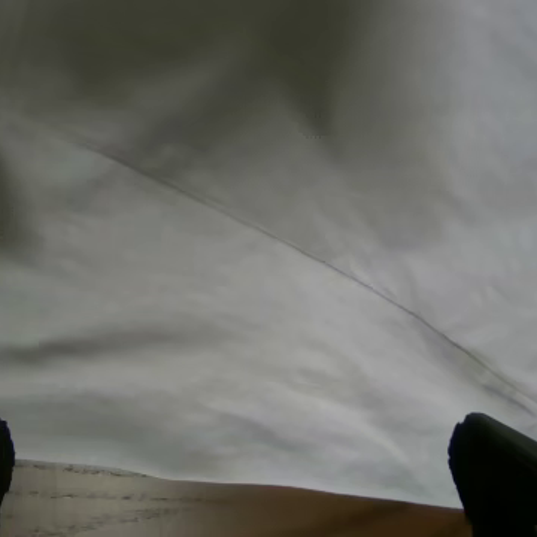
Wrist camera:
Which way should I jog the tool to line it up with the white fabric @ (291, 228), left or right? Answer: right
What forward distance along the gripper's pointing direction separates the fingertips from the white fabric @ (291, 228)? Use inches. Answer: 3.0
